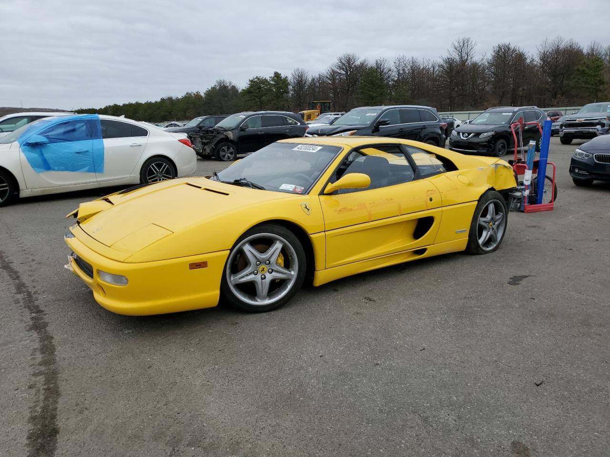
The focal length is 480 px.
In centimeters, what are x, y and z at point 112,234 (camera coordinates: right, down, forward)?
(-137, 5, 343)

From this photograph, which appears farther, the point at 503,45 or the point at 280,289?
the point at 503,45

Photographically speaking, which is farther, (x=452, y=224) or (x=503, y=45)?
(x=503, y=45)

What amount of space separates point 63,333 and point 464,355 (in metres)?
2.65

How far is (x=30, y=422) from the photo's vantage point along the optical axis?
7.66 feet

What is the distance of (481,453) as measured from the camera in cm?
216

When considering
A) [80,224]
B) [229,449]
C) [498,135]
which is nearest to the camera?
[229,449]

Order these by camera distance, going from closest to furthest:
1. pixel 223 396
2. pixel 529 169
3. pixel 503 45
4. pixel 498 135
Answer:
1. pixel 223 396
2. pixel 529 169
3. pixel 498 135
4. pixel 503 45

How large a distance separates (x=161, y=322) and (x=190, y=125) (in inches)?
778

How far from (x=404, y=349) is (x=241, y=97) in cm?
6163

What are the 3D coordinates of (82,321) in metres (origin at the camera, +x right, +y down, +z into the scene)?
(-1.59, 0.67, 3.45)

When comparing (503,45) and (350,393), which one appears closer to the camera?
(350,393)

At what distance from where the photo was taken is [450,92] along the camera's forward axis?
6041cm

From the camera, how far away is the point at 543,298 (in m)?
3.97

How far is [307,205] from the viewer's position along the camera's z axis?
12.4ft

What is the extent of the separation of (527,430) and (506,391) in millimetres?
345

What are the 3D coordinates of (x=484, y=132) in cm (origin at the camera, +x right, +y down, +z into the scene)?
(540, -289, 1450)

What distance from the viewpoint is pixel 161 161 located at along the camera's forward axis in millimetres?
8859

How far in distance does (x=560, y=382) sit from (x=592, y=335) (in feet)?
2.55

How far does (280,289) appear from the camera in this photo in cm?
372

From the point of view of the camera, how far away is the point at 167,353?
3029 mm

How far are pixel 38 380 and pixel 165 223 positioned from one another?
48.9 inches

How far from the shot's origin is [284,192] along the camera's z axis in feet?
12.9
